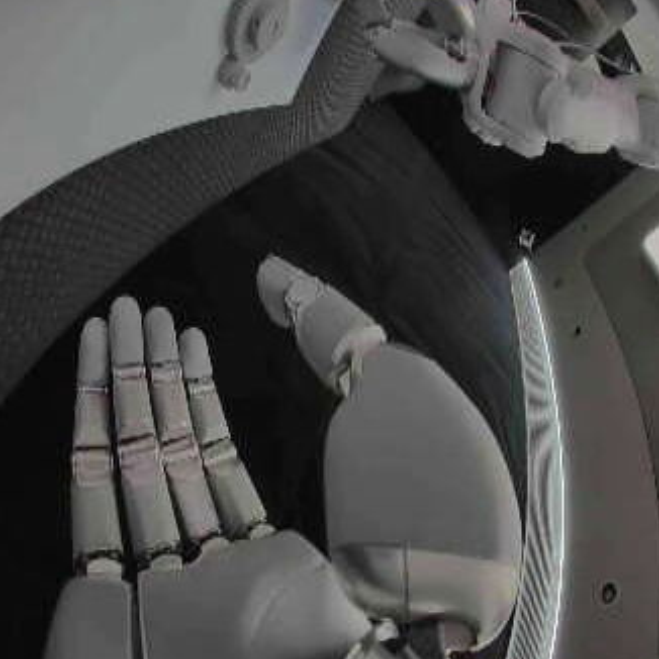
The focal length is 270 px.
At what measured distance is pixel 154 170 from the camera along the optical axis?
182mm

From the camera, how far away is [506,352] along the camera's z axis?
1701 mm

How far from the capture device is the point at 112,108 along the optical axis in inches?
4.13

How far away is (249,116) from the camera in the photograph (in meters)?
0.266

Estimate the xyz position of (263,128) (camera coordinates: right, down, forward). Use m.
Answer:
(-0.076, -0.214, 0.317)

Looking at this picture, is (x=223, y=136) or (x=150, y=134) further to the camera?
(x=223, y=136)

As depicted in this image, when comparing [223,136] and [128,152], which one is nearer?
[128,152]

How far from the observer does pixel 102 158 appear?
4.85 inches

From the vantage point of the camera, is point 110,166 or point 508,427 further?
point 508,427

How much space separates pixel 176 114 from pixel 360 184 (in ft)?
4.575

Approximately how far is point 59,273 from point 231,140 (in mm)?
209

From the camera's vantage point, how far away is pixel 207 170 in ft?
0.856

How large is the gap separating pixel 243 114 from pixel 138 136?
0.477 feet

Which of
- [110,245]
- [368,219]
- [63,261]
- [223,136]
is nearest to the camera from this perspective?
[63,261]

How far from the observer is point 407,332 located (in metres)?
1.114

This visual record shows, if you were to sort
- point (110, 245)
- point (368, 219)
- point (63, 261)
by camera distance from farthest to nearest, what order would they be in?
point (368, 219) → point (110, 245) → point (63, 261)

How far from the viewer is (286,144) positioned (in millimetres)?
418

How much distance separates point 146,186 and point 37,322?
12.6cm

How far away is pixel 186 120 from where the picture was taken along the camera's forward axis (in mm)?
174

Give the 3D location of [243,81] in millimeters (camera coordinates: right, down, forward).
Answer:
(-59, -159, 177)

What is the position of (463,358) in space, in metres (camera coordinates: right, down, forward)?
(0.690, 0.102, 1.316)

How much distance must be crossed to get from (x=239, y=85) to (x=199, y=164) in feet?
0.298

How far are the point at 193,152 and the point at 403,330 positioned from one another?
0.994 metres
